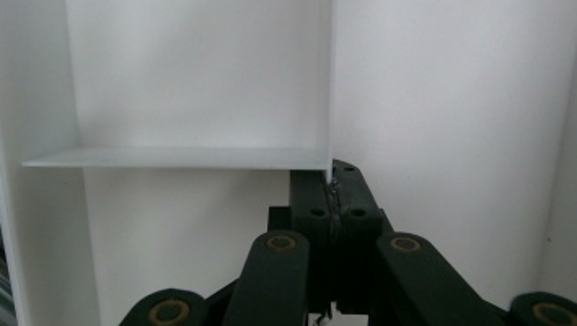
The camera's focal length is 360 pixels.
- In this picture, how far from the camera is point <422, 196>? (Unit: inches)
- Roughly 6.7 in from the viewpoint.
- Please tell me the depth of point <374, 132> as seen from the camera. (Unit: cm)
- Roughly 16.7 cm from the viewpoint.
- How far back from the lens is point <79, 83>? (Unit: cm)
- The camera is 16.8 cm from point <79, 83>.
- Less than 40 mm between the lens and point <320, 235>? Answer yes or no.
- No
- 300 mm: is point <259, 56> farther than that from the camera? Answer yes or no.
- No
